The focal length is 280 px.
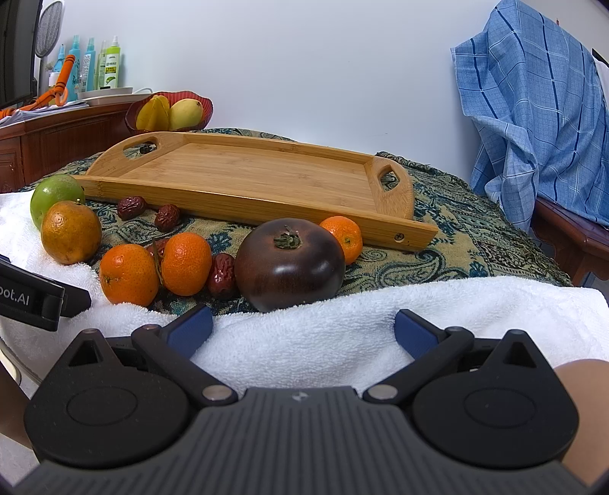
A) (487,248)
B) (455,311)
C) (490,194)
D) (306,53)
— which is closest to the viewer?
(455,311)

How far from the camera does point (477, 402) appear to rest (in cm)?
4.7

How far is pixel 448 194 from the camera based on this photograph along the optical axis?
434 millimetres

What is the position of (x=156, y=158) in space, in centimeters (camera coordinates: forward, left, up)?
(35.6, 20.9, 12.1)

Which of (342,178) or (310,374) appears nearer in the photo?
(310,374)

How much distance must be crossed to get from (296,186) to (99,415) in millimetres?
286

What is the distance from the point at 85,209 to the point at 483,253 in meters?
0.361

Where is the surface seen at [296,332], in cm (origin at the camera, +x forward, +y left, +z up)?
(12.8, 0.3, -4.2)

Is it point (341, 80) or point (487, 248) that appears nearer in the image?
point (487, 248)

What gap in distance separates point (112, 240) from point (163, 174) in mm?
135

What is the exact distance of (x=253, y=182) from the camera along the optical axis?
303 mm

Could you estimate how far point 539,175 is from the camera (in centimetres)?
56.2

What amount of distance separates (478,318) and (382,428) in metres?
0.142

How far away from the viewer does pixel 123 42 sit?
2.169 feet

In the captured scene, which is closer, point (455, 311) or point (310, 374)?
point (310, 374)

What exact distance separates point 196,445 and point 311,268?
0.115 meters

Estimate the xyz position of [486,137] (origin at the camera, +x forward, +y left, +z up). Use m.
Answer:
(0.641, -0.522, 0.299)

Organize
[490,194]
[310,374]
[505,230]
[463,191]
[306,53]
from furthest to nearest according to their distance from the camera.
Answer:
[306,53] → [490,194] → [463,191] → [505,230] → [310,374]

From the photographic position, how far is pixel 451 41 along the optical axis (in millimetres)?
583

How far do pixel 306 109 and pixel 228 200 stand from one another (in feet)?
2.068

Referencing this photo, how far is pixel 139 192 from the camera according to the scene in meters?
0.230

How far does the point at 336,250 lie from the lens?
16.1 cm

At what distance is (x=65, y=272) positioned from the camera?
149mm
